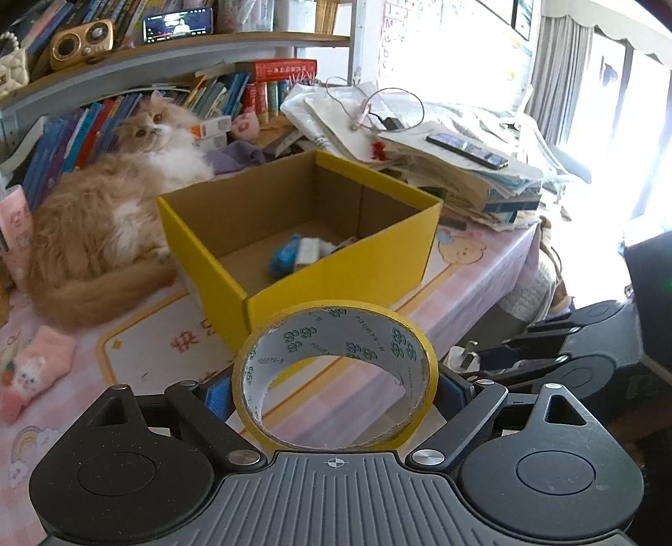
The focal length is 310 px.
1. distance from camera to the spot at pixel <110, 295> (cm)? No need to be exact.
31
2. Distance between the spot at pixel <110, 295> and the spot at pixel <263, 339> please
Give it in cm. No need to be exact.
30
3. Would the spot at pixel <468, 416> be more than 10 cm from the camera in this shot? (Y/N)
N.
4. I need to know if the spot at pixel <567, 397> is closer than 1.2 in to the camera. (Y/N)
N.
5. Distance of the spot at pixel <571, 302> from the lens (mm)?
1023
